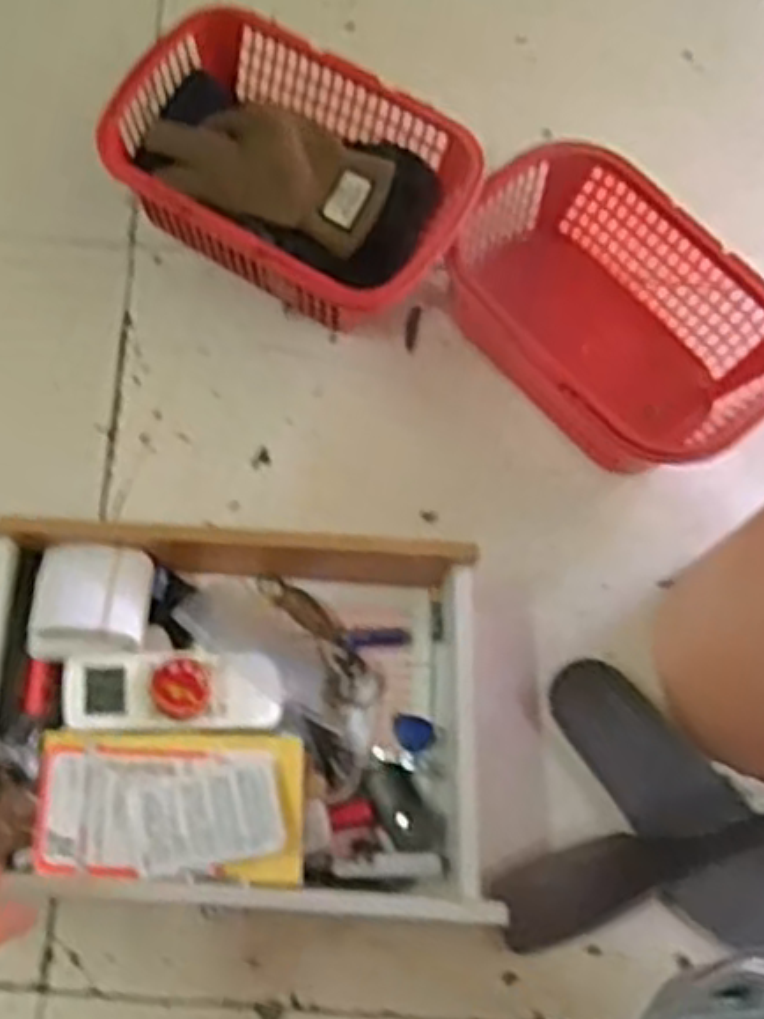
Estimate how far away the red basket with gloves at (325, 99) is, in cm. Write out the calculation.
Opposite edges: (129, 70), (448, 252)
Real size ≈ 30.9 cm
Size in pixels = √((448 - 129)² + (252 - 70)²) = 367 px
Focal length ≈ 1100 px
Distance from the camera = focal length × real size / size in pixels = 1100 × 30.9 / 367 = 92.6 cm
